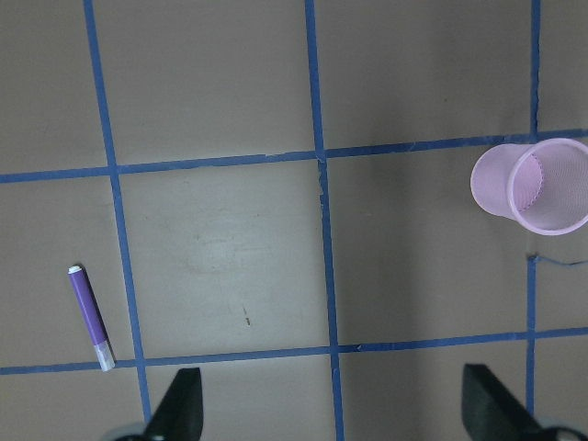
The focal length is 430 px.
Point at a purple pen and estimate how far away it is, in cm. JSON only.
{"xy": [91, 316], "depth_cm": 51.1}
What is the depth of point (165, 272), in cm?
51.0
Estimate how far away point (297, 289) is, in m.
0.512
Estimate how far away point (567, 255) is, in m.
0.502
